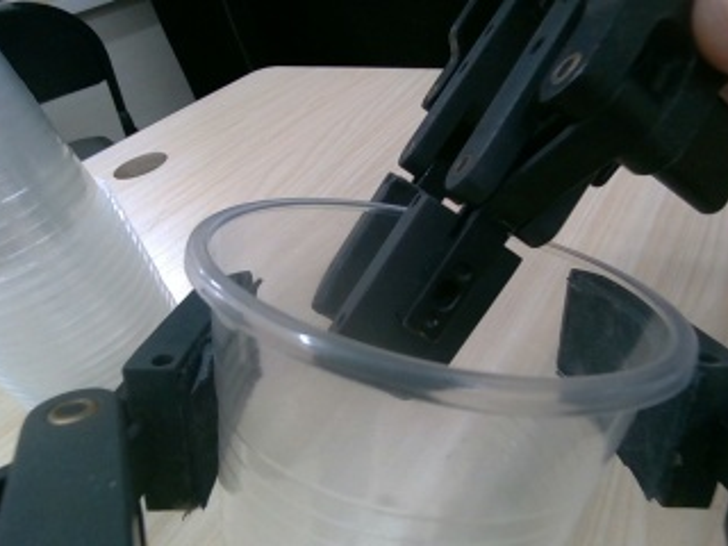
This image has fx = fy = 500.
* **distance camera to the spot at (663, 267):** 22.9 cm
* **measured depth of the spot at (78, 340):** 17.1 cm
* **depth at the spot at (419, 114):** 41.5 cm
